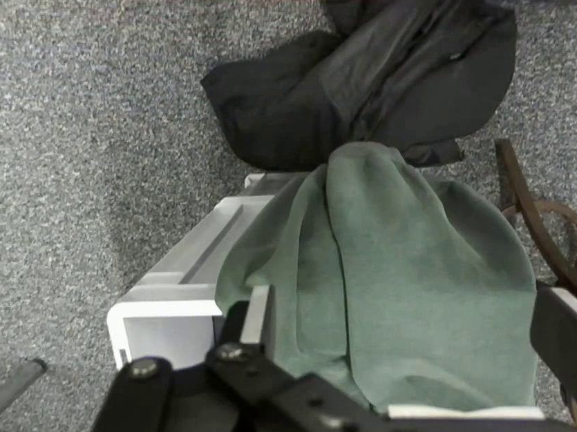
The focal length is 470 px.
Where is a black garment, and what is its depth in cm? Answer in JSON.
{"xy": [385, 87], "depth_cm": 88.3}
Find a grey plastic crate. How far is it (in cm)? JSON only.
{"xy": [172, 290], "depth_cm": 46.3}
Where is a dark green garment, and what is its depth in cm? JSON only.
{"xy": [393, 232], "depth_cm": 44.7}
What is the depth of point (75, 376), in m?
1.337
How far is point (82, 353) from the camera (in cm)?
131.2
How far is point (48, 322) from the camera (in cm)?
128.7
